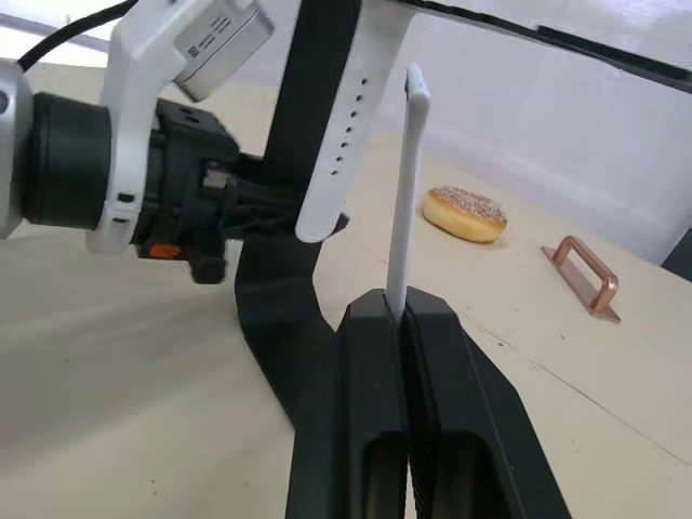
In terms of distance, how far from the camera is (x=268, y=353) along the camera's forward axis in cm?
21.9

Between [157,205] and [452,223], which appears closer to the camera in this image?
[157,205]

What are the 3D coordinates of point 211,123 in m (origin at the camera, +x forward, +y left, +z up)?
(0.175, 0.055, 0.055)

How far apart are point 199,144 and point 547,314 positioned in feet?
1.04

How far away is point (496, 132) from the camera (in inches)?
32.74

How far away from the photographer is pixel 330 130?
0.581 feet

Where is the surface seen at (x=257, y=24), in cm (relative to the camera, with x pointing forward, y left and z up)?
(15.5, 3.1, 8.5)

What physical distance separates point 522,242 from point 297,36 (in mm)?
410

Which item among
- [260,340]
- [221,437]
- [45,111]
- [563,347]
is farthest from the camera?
[563,347]

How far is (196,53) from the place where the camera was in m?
0.15

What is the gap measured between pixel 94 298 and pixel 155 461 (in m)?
0.10

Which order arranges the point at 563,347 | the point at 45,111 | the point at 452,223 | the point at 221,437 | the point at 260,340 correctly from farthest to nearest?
1. the point at 452,223
2. the point at 563,347
3. the point at 260,340
4. the point at 221,437
5. the point at 45,111

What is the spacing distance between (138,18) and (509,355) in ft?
0.91

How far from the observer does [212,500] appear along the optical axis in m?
0.15

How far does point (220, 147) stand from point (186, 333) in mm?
102

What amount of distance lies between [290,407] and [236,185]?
101mm

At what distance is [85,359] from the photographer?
187 millimetres

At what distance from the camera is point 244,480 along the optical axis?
163 mm

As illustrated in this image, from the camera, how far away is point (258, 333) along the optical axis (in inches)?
8.99

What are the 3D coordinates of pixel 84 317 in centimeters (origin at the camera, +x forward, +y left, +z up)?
(20.7, 12.7, -3.0)

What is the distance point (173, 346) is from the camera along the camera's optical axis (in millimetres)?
209

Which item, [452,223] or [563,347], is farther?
[452,223]

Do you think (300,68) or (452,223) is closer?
(300,68)
